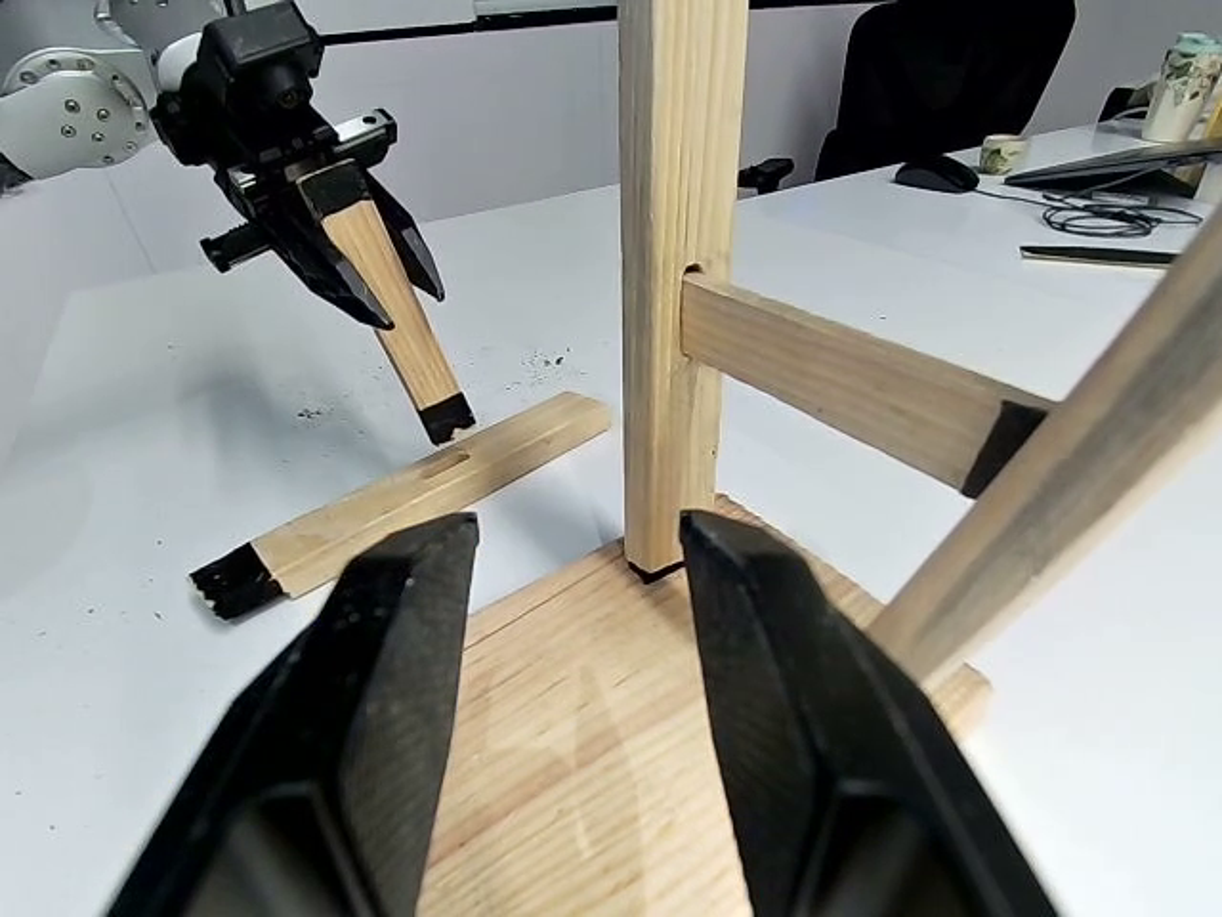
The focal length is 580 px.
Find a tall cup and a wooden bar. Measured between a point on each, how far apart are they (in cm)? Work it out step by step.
Tall cup: at (1177, 104), depth ≈ 86.2 cm
Wooden bar: at (898, 400), depth ≈ 14.2 cm
Offset in the image plane ≈ 99.5 cm
Depth offset = 86.2 - 14.2 = 72.0 cm
Total distance = √(offset in the image plane² + depth offset²) = √(99.5² + 72.0²) = 122.8 cm
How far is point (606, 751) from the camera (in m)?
0.195
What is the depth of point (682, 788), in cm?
18.5
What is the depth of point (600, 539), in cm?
29.5
